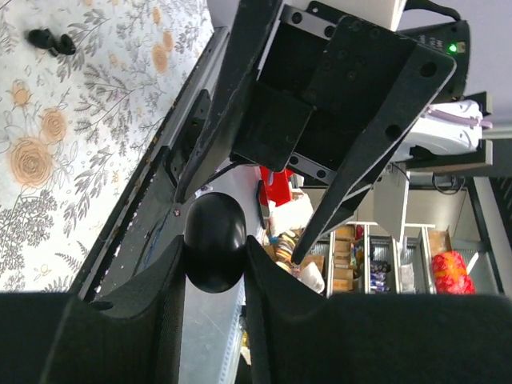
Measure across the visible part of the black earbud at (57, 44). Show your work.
Actual size ~ 4.0 cm
Edges: (27, 35), (75, 50)
Size in pixels = sqrt((75 - 27)**2 + (50 - 35)**2) = 50 px
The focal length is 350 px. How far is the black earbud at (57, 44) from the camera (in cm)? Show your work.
Distance from the camera = focal length * actual size / size in pixels = 350 * 4.0 / 50 = 28.0 cm
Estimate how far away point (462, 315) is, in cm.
3.3
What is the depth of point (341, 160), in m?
0.220
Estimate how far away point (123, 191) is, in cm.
40.1
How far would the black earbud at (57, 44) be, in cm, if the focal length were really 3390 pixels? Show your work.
Distance from the camera = focal length * actual size / size in pixels = 3390 * 4.0 / 50 = 271.2 cm
